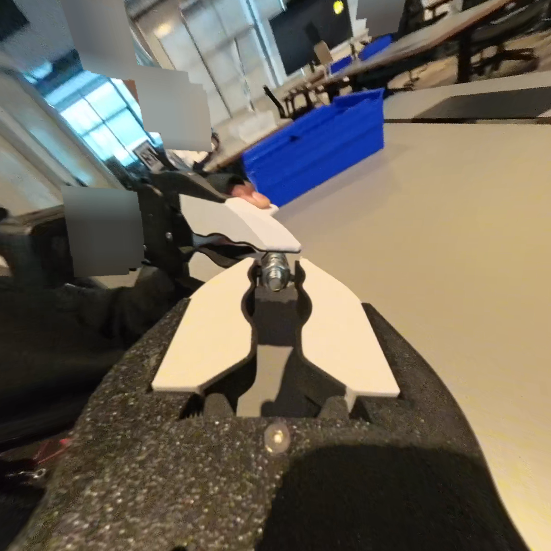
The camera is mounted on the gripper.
* **the spot at pixel (201, 330)-to-spot at pixel (50, 108) depth gap:** 301.0 cm
* **d(the spot at pixel (31, 415), the spot at pixel (335, 164)):** 58.0 cm
* **distance to the spot at pixel (233, 164) minus distance to the spot at pixel (335, 164):** 133.1 cm
